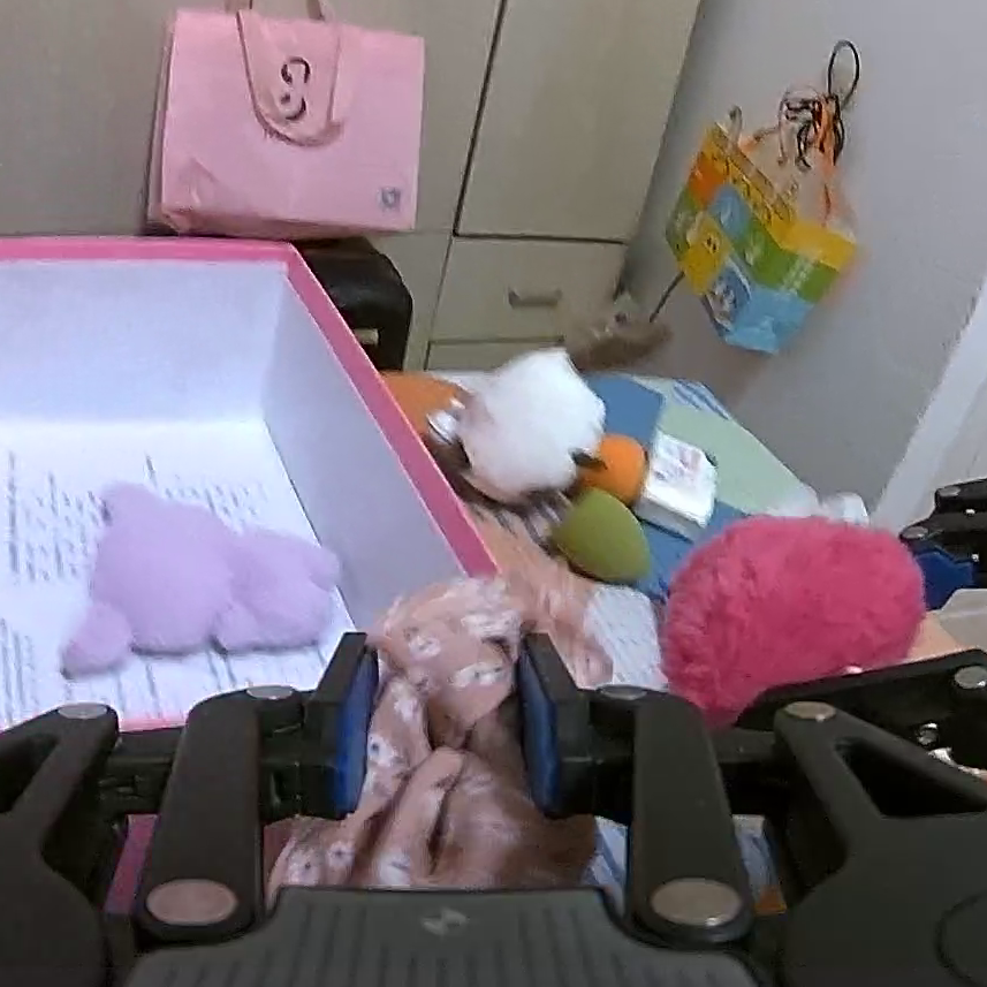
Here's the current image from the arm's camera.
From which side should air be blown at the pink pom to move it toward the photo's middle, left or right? right
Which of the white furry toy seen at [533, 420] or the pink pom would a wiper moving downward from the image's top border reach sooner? the white furry toy
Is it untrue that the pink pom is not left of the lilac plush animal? no
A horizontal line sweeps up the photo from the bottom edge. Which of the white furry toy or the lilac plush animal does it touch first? the lilac plush animal
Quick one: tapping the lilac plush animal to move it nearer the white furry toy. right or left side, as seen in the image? left
